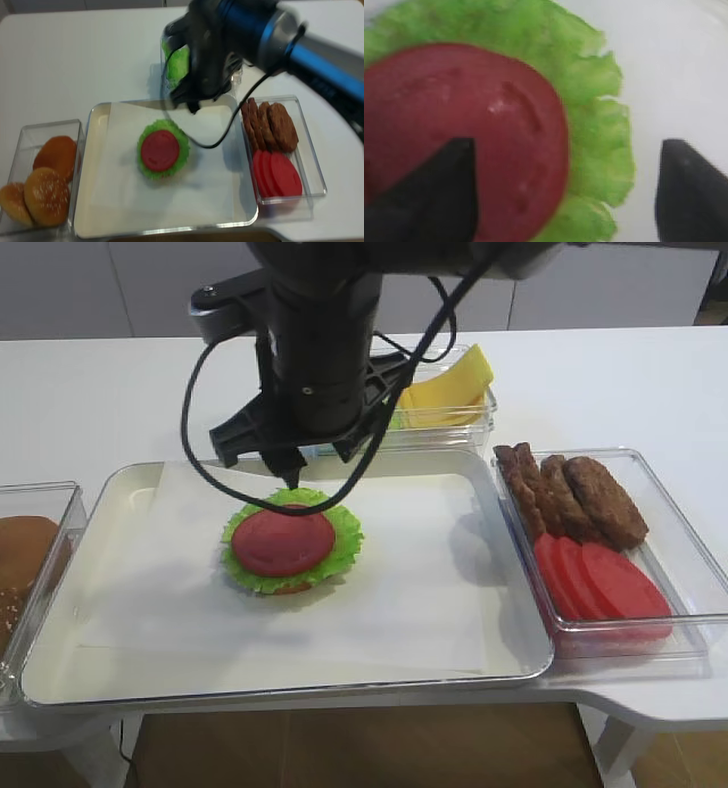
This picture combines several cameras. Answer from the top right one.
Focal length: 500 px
In the pointing direction, the distance still to close between the jaws and the tomato at (435, 130) is 48 millimeters.
The side-to-side move that centers the gripper on the tomato at (435, 130) is 45 millimeters left.
